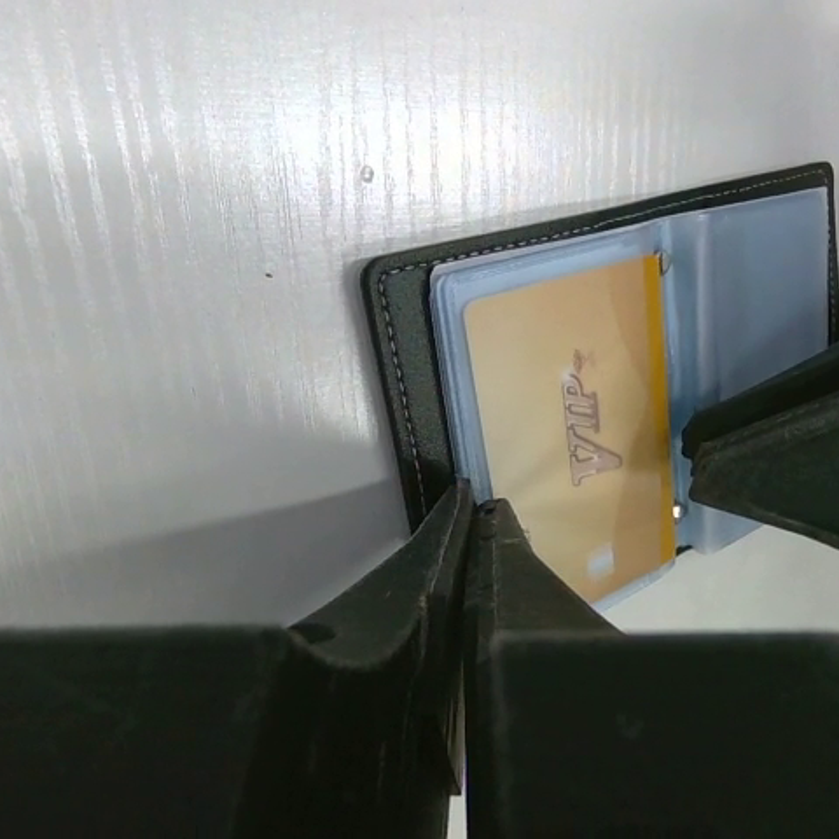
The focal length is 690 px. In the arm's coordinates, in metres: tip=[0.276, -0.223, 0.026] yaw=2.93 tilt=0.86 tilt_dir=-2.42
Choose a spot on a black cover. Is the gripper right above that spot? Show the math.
Black cover: pixel (395, 278)
Where the gripper would land: (450, 499)
Offset right in the image ≈ -0.015 m
Offset up in the image ≈ 0.050 m
Image right, in the arm's axes = (cos(yaw), sin(yaw)) = (cos(2.93), sin(2.93)) = (-0.978, 0.210)
Image up, in the arm's axes = (-sin(yaw), cos(yaw)) = (-0.210, -0.978)
Move = offset right · image right + offset up · image up = -0.015 · (-0.978, 0.210) + 0.050 · (-0.210, -0.978) = (0.004, -0.052) m
New position = tip + move = (0.276, -0.223) + (0.004, -0.052) = (0.280, -0.275) m
Length of the move = √(0.004² + (-0.052)²) = 0.052 m
Lined up (within 0.02 m)? 0.052 ≥ 0.02, so no
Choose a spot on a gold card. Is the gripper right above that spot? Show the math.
Gold card: pixel (567, 350)
Where the gripper would land: (450, 499)
Offset right in the image ≈ 0.024 m
Offset up in the image ≈ 0.034 m
Image right, in the arm's axes = (cos(yaw), sin(yaw)) = (cos(2.93), sin(2.93)) = (-0.978, 0.210)
Image up, in the arm's axes = (-sin(yaw), cos(yaw)) = (-0.210, -0.978)
Move = offset right · image right + offset up · image up = 0.024 · (-0.978, 0.210) + 0.034 · (-0.210, -0.978) = (-0.031, -0.028) m
New position = tip + move = (0.276, -0.223) + (-0.031, -0.028) = (0.245, -0.251) m
Length of the move = √((-0.031)² + (-0.028)²) = 0.042 m
Lined up (within 0.02 m)? 0.042 ≥ 0.02, so no
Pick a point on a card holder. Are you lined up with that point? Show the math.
Card holder: pixel (741, 245)
Where the gripper would land: (450, 499)
Offset right in the image ≈ 0.085 m
Offset up in the image ≈ 0.059 m
Image right, in the arm's axes = (cos(yaw), sin(yaw)) = (cos(2.93), sin(2.93)) = (-0.978, 0.210)
Image up, in the arm's axes = (-sin(yaw), cos(yaw)) = (-0.210, -0.978)
Move = offset right · image right + offset up · image up = 0.085 · (-0.978, 0.210) + 0.059 · (-0.210, -0.978) = (-0.096, -0.040) m
New position = tip + move = (0.276, -0.223) + (-0.096, -0.040) = (0.180, -0.263) m
Length of the move = √((-0.096)² + (-0.040)²) = 0.104 m
Lined up (within 0.02 m)? 0.104 ≥ 0.02, so no
